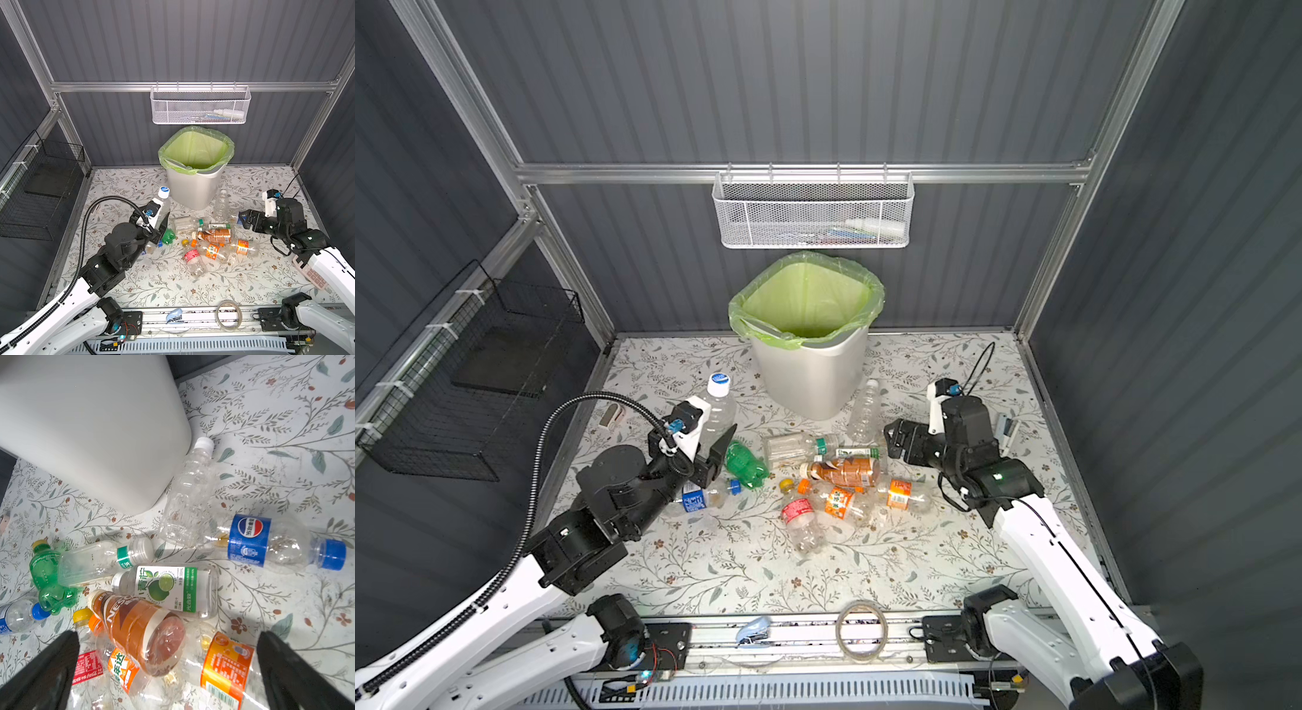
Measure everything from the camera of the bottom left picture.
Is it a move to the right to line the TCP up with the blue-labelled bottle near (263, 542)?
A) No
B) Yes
B
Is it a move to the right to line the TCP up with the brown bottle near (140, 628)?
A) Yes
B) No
B
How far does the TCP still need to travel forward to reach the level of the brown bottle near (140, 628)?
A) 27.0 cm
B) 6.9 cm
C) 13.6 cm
B
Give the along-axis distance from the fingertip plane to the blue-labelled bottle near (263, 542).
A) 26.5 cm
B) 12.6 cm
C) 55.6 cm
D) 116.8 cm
B
